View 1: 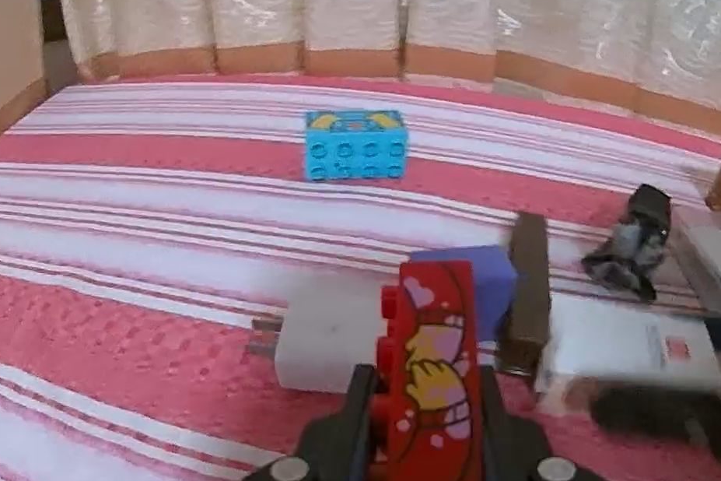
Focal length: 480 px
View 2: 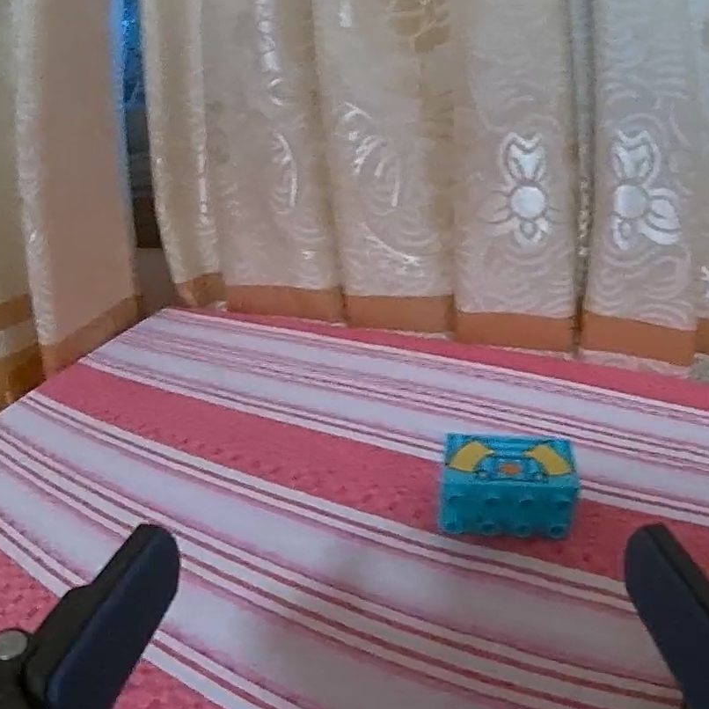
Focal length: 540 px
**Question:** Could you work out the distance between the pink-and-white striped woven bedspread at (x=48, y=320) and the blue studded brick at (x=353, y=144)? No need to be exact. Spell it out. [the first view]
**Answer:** twenty centimetres

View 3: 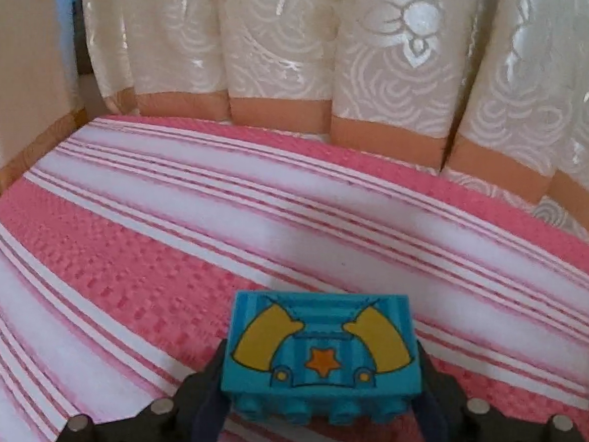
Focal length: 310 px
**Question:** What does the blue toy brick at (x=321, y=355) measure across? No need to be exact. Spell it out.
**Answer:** four centimetres

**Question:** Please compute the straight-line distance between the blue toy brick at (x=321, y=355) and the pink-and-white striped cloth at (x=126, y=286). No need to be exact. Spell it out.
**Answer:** eleven centimetres

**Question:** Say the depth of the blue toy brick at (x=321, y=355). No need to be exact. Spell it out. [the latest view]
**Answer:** ten centimetres

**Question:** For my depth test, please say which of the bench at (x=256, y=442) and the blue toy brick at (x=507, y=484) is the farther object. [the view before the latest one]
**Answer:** the bench

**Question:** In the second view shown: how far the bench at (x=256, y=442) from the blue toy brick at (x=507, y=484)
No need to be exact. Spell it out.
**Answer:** sixteen centimetres

